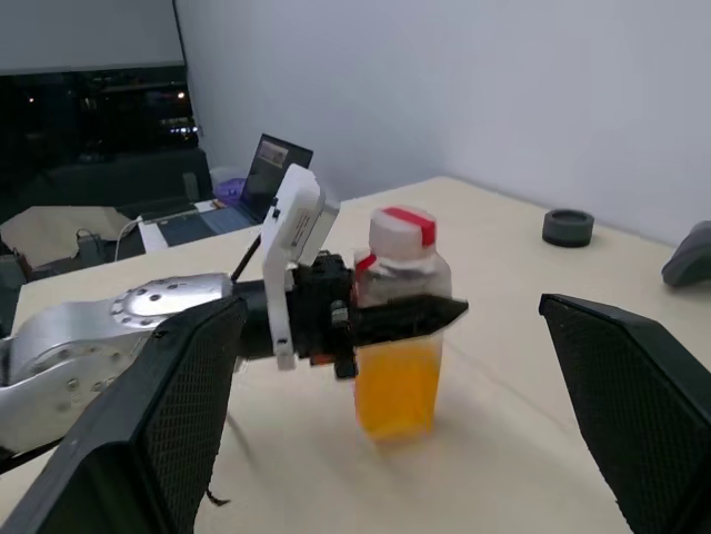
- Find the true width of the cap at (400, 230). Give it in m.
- About 0.038 metres
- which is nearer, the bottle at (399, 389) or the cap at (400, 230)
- The cap
